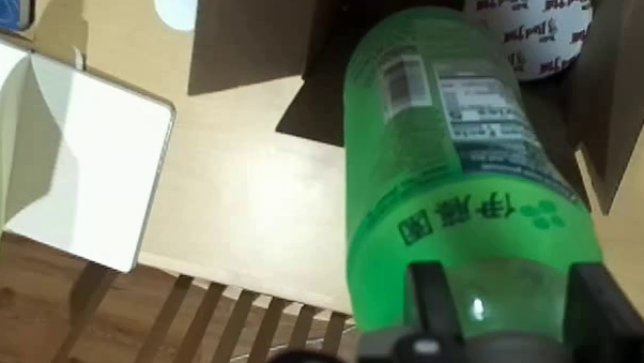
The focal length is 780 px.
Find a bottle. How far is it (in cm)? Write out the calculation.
Location: (464, 202)
Opposite edges: (347, 247), (597, 243)
Size in pixels = √((597 - 347)² + (247 - 243)²) = 250 px
Physical size ≈ 6.3 cm
Depth = focal length · physical size / size in pixels = 780 · 6.3 / 250 = 19.7 cm
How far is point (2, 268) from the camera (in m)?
1.89
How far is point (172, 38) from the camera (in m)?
0.73
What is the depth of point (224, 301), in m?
1.13
